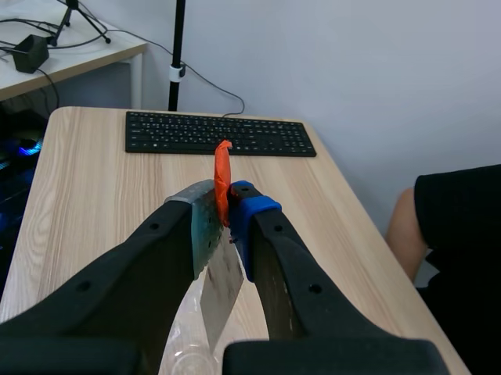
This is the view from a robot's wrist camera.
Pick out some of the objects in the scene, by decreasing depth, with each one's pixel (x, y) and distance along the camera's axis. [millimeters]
- black pole: [52, 41]; 764 mm
- white table: [62, 64]; 723 mm
- black pole: [176, 63]; 684 mm
- black box: [32, 52]; 655 mm
- black keyboard: [145, 132]; 613 mm
- clear plastic bottle: [187, 351]; 368 mm

